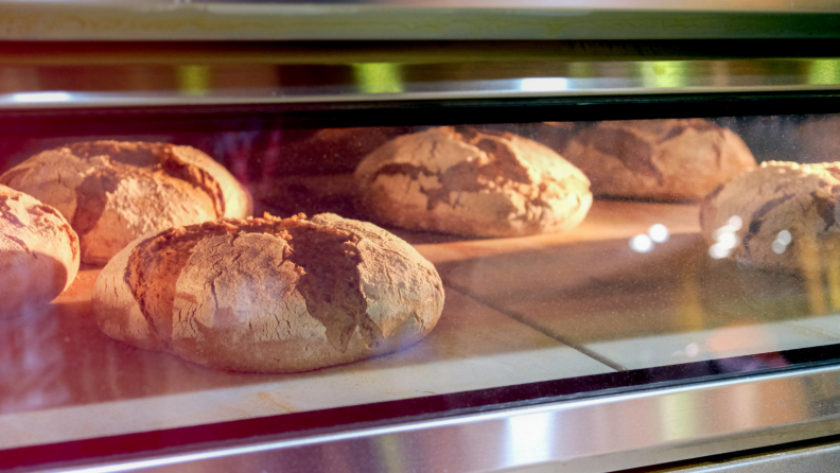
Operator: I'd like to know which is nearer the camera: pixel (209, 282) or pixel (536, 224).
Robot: pixel (209, 282)
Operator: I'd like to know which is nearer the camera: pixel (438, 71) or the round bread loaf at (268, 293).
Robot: pixel (438, 71)
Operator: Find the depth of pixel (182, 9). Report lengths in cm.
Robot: 40.0 centimeters
